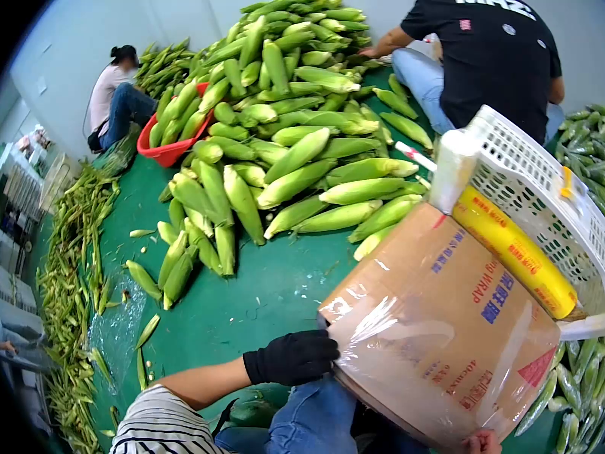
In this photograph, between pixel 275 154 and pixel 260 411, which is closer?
pixel 260 411

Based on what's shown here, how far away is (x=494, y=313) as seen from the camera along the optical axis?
288 mm

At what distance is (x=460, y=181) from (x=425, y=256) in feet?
0.47

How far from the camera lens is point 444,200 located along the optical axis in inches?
14.95

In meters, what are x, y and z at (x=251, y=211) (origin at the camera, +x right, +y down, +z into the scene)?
(-0.156, -0.047, 0.705)

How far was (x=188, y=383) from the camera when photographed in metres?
0.29

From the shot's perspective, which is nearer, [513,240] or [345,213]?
[513,240]

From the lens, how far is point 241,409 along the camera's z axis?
433mm

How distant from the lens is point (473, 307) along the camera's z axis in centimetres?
30.3

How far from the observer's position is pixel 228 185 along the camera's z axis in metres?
0.67

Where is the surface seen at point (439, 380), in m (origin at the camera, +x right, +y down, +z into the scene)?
(0.214, 0.253, 0.270)

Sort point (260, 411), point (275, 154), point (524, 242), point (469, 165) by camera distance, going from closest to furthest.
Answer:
point (469, 165)
point (524, 242)
point (260, 411)
point (275, 154)

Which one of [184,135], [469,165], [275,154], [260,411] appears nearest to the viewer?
[469,165]

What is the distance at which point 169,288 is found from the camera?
69.1cm

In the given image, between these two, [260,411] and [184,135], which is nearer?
[260,411]

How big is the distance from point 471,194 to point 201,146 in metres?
0.78

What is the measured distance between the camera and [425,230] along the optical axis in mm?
386

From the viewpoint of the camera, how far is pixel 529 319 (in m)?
0.26

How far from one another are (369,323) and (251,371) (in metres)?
0.21

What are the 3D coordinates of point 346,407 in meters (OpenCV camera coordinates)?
(0.061, 0.288, 0.284)

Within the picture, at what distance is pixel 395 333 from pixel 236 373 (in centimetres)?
26.8

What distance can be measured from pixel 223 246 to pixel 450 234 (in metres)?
0.63

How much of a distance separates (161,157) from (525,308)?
121.1 centimetres
